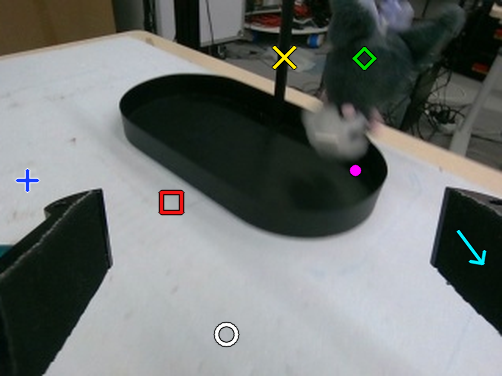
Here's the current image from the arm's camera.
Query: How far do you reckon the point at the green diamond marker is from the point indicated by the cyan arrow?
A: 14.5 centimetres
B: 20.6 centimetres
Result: B
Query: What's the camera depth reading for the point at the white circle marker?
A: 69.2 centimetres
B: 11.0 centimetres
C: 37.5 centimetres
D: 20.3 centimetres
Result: D
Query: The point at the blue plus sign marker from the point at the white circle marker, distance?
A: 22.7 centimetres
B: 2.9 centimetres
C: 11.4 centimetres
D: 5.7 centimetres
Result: A
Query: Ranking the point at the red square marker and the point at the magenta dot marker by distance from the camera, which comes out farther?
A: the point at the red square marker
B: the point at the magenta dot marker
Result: B
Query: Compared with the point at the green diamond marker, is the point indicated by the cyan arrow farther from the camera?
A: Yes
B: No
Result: B
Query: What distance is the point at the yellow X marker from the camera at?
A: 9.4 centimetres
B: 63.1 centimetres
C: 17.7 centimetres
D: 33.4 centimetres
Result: D
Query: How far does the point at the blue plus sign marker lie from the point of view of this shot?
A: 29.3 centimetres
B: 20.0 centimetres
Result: A
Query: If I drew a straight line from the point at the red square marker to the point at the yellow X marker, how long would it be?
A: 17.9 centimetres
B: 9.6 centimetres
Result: A
